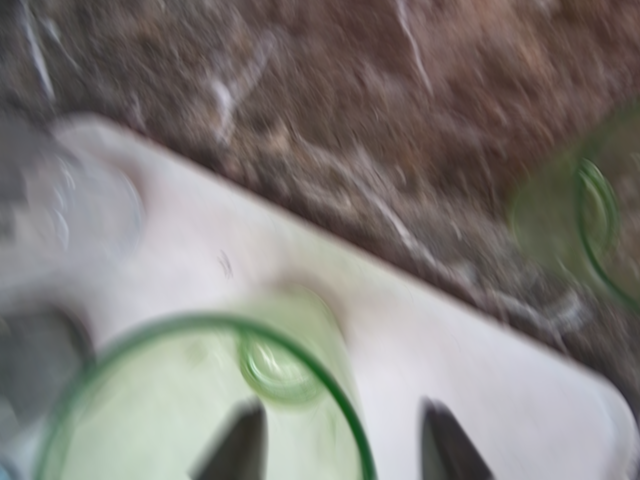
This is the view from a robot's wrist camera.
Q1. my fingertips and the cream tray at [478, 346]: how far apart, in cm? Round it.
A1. It measures 16 centimeters.

